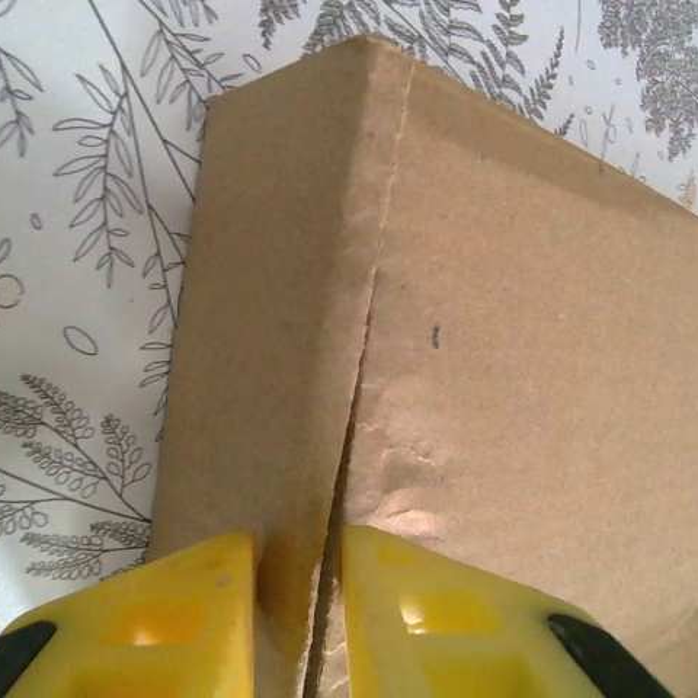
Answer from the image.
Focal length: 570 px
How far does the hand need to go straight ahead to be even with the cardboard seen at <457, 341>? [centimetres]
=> 2.3 centimetres ahead.
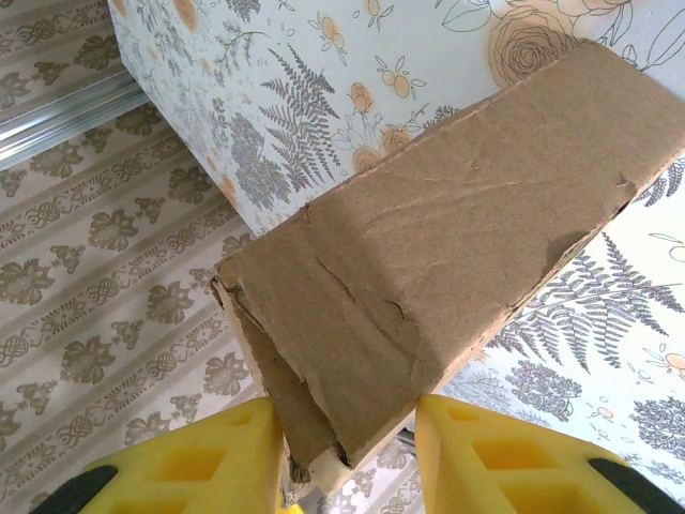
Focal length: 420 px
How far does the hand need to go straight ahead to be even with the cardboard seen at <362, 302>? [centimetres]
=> 1.2 centimetres ahead.
